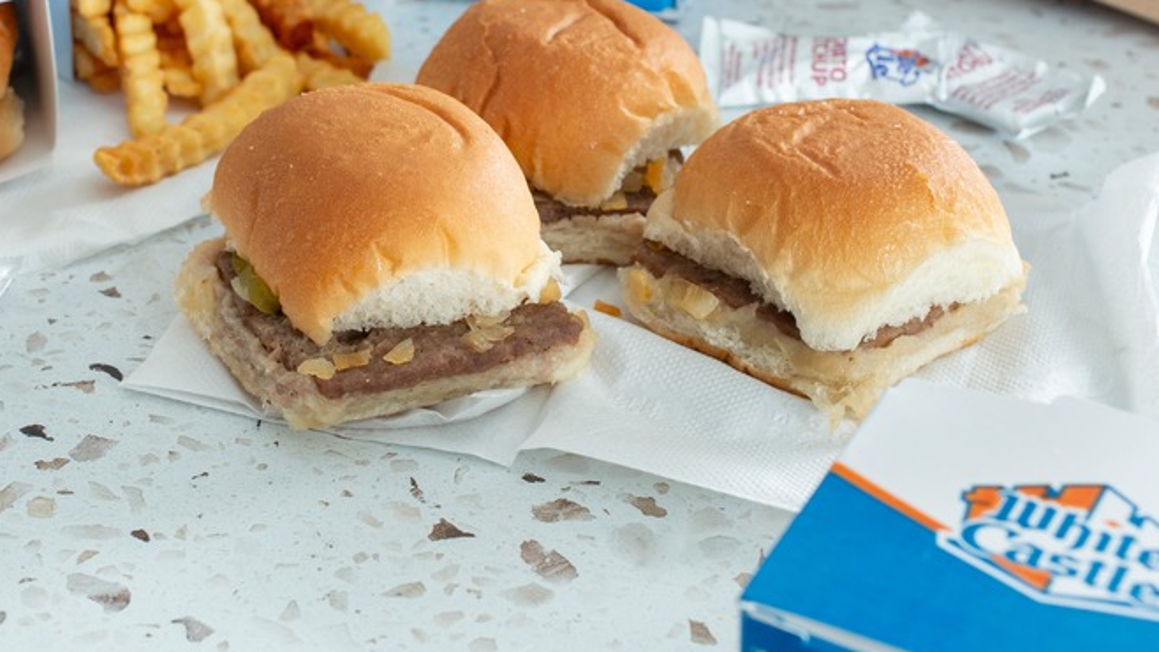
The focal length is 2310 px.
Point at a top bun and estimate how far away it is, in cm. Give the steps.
Position in the image: (841, 215)
Edges: (664, 194), (1017, 251)
Apparent size = sqrt((1017 - 664)^2 + (251 - 194)^2) = 358 px
Real size: about 6.2 cm
Distance = focal length * real size / apparent size = 2310 * 6.2 / 358 = 40.0 cm
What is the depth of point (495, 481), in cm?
38.9
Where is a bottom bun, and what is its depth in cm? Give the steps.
Position in the image: (353, 406)
Edges: (194, 328), (575, 374)
Apparent size = sqrt((575 - 194)^2 + (374 - 328)^2) = 384 px
Real size: about 6.7 cm
Distance = focal length * real size / apparent size = 2310 * 6.7 / 384 = 40.3 cm
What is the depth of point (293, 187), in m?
0.393
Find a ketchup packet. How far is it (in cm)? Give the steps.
Position in the image: (893, 73)
Edges: (700, 55), (1101, 90)
Apparent size = sqrt((1101 - 700)^2 + (90 - 55)^2) = 403 px
Real size: about 9.1 cm
Distance = focal length * real size / apparent size = 2310 * 9.1 / 403 = 52.2 cm
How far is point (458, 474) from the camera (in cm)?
39.1
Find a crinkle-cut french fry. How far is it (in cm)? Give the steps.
Position in the image: (201, 127)
Edges: (111, 178), (298, 74)
Apparent size = sqrt((298 - 111)^2 + (178 - 74)^2) = 214 px
Real size: about 4.4 cm
Distance = focal length * real size / apparent size = 2310 * 4.4 / 214 = 47.5 cm
